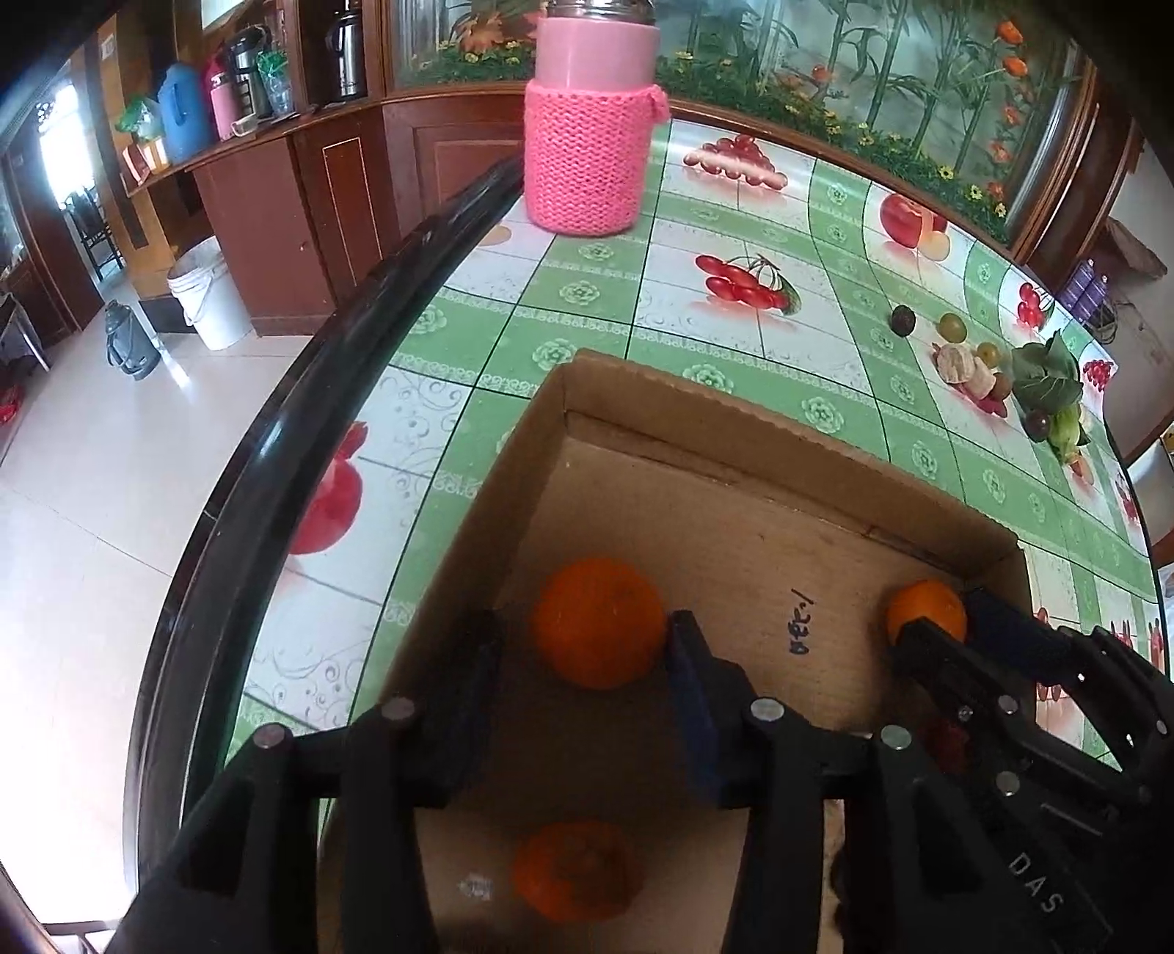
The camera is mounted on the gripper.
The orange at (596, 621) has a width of 3.3 cm.
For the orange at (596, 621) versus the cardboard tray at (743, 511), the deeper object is the cardboard tray.
